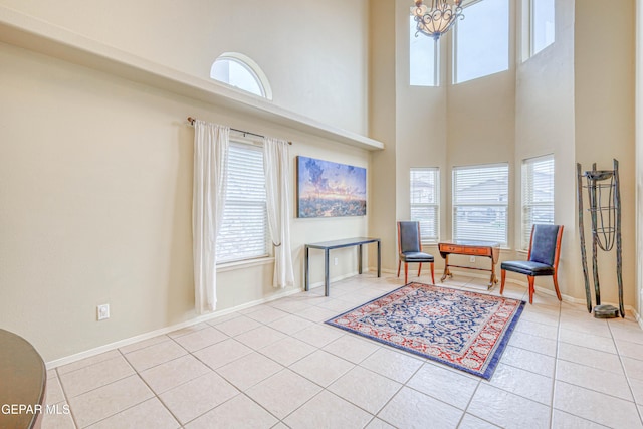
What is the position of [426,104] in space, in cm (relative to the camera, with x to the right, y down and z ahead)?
(210, -219, 572)

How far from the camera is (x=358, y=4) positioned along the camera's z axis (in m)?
5.50

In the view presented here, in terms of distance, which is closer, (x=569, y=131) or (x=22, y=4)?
(x=22, y=4)

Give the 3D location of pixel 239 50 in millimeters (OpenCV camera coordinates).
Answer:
(-1030, -2060, 3598)

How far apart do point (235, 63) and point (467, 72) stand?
4.48m

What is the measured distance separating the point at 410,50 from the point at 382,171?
252 cm

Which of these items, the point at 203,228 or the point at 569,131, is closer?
the point at 203,228

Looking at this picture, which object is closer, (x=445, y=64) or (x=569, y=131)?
(x=569, y=131)

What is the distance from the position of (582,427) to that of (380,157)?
472 centimetres

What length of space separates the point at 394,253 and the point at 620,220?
123 inches

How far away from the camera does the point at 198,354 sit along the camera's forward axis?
2.57 metres

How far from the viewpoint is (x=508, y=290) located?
4496 millimetres

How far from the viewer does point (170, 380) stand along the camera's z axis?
7.14ft

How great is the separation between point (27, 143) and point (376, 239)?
4.58 metres

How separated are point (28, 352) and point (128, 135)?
8.07 ft

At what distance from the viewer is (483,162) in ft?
17.5

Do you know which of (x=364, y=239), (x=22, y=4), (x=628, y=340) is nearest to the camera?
(x=22, y=4)

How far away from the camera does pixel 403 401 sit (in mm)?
1927

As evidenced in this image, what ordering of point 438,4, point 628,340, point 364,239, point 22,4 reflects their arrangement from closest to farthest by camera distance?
point 22,4
point 628,340
point 438,4
point 364,239

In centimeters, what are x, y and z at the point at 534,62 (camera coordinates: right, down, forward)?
(344, -244, 461)

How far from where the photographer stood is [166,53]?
2965 mm

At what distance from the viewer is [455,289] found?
453 centimetres

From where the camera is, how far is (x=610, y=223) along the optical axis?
141 inches
